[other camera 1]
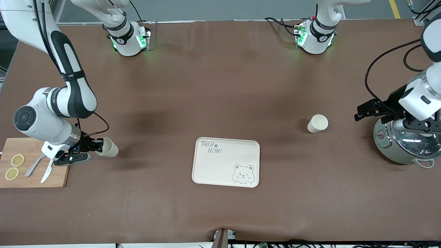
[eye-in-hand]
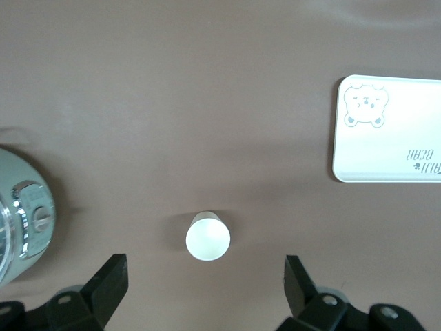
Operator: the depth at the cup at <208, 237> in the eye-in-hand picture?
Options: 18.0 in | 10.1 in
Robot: 18.0 in
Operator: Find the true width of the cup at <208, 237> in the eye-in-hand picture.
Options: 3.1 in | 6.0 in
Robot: 3.1 in
